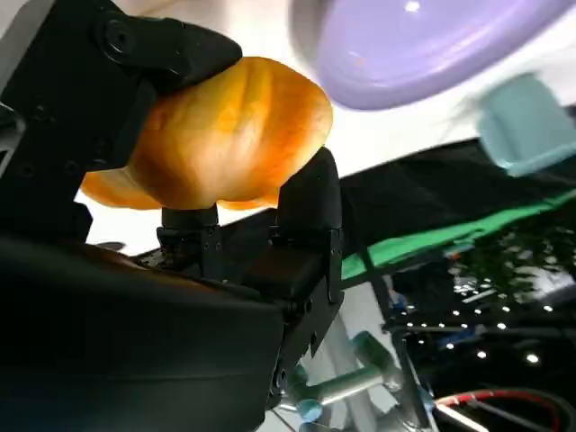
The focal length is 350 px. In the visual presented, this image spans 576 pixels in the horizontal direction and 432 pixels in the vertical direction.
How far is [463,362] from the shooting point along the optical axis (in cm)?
460.2

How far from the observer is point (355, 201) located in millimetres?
930

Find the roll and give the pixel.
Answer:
[225, 135]

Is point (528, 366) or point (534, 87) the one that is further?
point (528, 366)

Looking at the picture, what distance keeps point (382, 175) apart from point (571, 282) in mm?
4085

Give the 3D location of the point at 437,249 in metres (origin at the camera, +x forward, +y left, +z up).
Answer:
(1.343, -0.570, -0.116)

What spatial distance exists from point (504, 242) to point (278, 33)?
4.58 meters

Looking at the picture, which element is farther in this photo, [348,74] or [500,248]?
[500,248]

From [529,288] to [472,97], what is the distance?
4396 mm

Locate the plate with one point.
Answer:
[423, 49]

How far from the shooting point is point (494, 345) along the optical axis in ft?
15.00

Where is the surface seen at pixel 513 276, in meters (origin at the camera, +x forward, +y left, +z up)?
(3.972, -2.558, -0.653)

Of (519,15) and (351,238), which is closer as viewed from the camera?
(519,15)

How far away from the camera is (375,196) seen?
92.7cm

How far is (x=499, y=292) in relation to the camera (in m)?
4.01

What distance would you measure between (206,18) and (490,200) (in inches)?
35.64

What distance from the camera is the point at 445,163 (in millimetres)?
930

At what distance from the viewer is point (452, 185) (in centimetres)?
91.1

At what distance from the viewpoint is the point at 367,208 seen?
91.8cm
